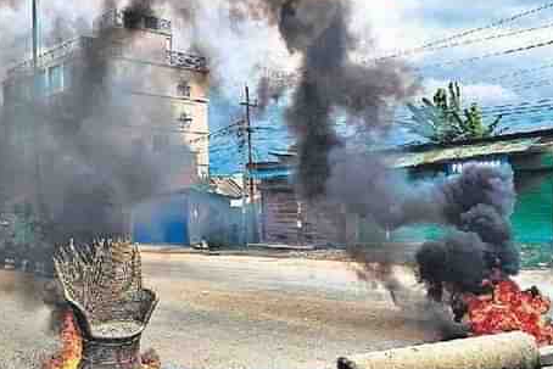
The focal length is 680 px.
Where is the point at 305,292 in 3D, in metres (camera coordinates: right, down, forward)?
(0.61, 2.32, 14.50)

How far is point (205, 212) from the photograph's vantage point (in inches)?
1372

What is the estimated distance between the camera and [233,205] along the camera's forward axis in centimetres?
3492

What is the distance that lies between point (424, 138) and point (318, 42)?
659 inches

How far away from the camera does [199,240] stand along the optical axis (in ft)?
109

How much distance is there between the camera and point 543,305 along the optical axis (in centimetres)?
886

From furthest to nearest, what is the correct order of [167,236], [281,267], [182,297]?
[167,236], [281,267], [182,297]

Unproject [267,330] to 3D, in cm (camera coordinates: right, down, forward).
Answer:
(-14, 218, 1005)

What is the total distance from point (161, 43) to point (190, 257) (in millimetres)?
16474

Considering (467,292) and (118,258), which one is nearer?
(118,258)

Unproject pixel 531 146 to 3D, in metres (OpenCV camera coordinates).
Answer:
(8.58, -1.26, 23.28)

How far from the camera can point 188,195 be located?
104ft

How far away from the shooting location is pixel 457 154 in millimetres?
25199

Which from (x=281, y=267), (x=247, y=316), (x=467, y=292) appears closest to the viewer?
(x=467, y=292)

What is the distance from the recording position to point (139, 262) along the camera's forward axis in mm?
7830

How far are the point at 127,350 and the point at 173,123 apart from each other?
616 centimetres

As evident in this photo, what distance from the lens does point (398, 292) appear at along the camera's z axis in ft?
41.6

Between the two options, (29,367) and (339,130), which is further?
(339,130)

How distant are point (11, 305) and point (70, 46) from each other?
533 cm

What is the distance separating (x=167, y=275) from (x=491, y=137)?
13.7m

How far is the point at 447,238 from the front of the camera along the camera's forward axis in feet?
32.8

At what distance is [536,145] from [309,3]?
1454cm
